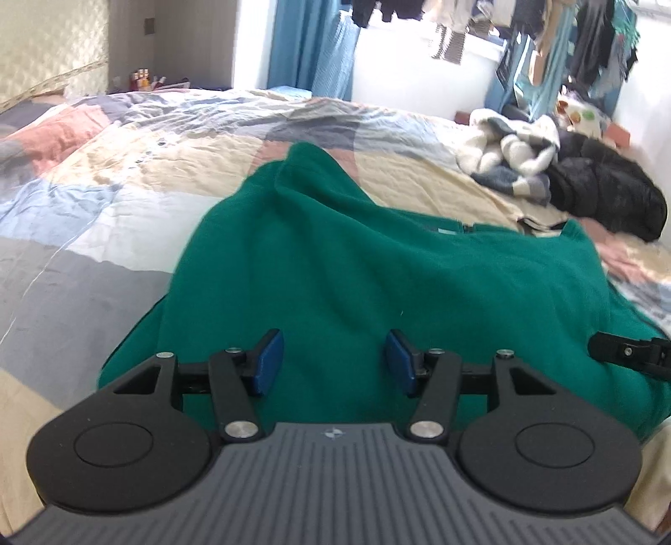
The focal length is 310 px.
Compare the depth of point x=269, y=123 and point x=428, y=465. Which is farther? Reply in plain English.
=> For point x=269, y=123 versus point x=428, y=465, the deeper object is point x=269, y=123.
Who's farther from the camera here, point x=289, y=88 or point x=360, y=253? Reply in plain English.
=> Depth comparison of point x=289, y=88 and point x=360, y=253: the farther is point x=289, y=88.
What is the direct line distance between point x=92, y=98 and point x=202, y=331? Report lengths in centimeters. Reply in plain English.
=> The actual distance between point x=92, y=98 and point x=202, y=331 is close to 84.6 centimeters.
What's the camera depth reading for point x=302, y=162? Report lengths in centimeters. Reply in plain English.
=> Point x=302, y=162 sits 30.8 centimeters from the camera.
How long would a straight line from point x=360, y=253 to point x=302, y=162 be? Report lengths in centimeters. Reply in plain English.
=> The estimated distance from point x=302, y=162 to point x=360, y=253 is 14.8 centimeters.
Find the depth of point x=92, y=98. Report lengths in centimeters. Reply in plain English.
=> Point x=92, y=98 sits 55.2 centimeters from the camera.
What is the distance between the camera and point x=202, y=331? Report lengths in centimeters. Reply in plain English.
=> The camera depth at point x=202, y=331 is 15.9 centimeters.
